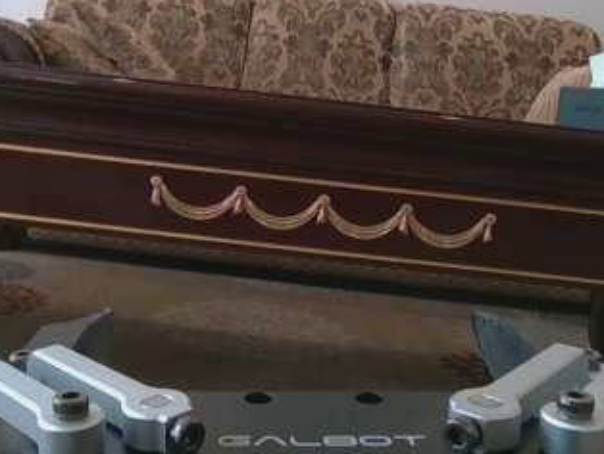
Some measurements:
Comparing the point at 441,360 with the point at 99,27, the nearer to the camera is the point at 441,360.
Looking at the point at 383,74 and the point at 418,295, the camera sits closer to the point at 418,295.
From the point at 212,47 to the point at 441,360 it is 1.52 m.
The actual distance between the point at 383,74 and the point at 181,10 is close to 0.77 m.
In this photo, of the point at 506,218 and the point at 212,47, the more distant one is the point at 212,47.
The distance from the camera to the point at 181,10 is 2.68 m.
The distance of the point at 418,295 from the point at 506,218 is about 1.26 m.
